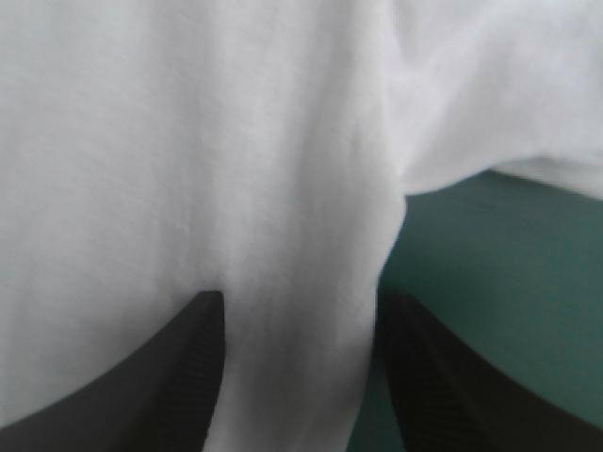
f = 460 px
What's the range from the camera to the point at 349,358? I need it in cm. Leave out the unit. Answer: 12.5
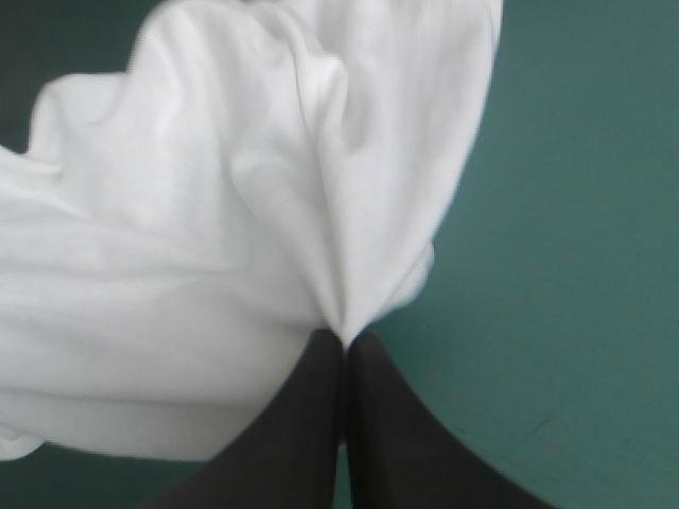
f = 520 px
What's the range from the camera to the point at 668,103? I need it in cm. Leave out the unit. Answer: 25.0
